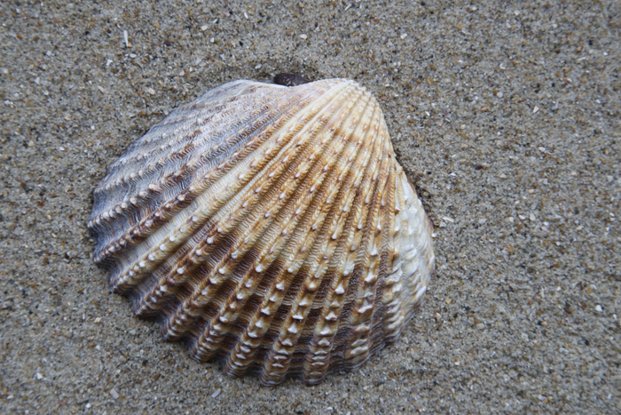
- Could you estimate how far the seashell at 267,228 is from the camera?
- Roughly 7.5 cm.
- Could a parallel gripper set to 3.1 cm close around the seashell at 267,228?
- No.
